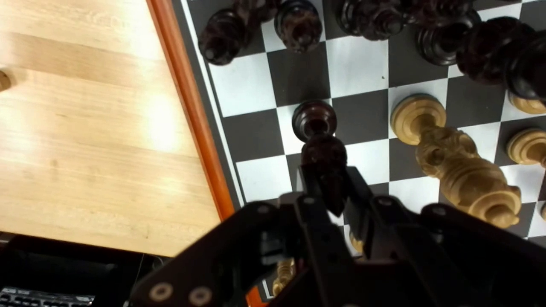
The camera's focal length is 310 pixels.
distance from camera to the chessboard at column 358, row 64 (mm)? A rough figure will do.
209mm

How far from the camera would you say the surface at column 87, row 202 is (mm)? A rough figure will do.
297mm

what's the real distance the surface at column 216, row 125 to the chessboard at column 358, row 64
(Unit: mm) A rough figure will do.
109mm

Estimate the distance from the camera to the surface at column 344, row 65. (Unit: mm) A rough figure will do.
209mm

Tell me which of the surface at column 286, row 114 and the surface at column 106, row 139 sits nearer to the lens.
the surface at column 286, row 114

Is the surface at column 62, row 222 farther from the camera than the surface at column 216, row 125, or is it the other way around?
the surface at column 62, row 222

